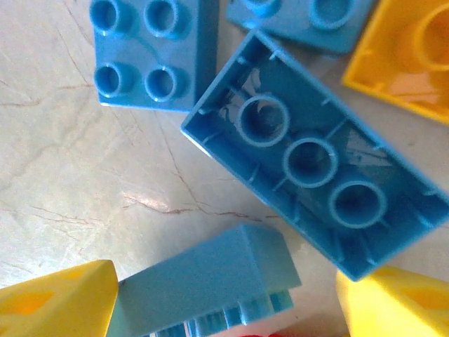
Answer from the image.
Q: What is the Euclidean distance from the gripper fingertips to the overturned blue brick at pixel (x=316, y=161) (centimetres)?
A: approx 4.7 cm
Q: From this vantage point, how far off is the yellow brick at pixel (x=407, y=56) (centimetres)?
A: 6.1 cm, roughly.
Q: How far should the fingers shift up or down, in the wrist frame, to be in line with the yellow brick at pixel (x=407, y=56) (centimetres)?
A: 6.8 cm up relative to the gripper axis.
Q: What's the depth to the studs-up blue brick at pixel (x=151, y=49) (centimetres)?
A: Its depth is about 7.2 cm.
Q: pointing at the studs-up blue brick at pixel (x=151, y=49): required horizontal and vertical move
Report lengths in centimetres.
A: Move 2.0 cm left and 6.9 cm up to align with the studs-up blue brick at pixel (x=151, y=49).
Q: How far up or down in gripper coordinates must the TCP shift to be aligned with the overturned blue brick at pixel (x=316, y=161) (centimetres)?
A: The up/down move of the end effector in its own frame that lines it up with the overturned blue brick at pixel (x=316, y=161) is 3.9 cm up.
